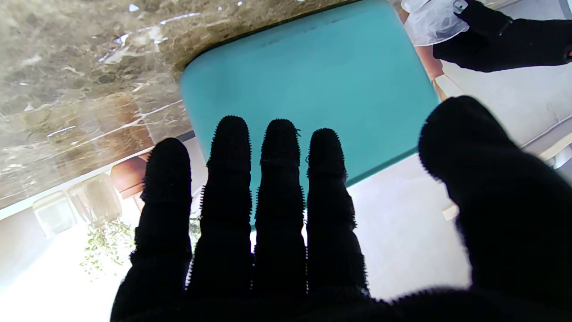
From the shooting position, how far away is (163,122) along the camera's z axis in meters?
0.33

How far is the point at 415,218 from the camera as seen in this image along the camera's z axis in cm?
61.1

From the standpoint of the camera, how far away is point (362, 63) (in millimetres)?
215

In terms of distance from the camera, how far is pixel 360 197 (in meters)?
0.59

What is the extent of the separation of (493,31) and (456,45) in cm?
5.0

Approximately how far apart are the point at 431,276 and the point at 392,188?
0.24m

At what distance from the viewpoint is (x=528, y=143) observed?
67.8 centimetres

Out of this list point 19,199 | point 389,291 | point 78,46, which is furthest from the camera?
point 389,291

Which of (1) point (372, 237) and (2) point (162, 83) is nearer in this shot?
(2) point (162, 83)

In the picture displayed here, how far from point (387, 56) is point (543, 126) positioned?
816 mm

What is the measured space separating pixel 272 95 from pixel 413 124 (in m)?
0.13

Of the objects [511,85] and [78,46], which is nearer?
[78,46]

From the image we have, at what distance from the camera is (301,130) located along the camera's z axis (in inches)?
7.76

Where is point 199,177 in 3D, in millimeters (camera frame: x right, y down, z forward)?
(-171, 39, 535)

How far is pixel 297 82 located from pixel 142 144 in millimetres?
323

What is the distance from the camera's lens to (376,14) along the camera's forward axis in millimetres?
225

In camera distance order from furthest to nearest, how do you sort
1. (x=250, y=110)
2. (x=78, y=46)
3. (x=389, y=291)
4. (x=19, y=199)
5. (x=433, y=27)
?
(x=389, y=291)
(x=19, y=199)
(x=433, y=27)
(x=250, y=110)
(x=78, y=46)

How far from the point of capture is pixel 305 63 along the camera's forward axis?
0.20 m

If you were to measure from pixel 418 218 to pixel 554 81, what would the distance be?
1.998 ft

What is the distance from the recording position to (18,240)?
0.46 m

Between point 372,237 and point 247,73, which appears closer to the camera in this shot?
point 247,73

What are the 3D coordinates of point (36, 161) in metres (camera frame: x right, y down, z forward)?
(-0.269, 0.002, 0.268)

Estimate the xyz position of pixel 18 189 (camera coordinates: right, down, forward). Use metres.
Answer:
(-0.369, 0.043, 0.340)
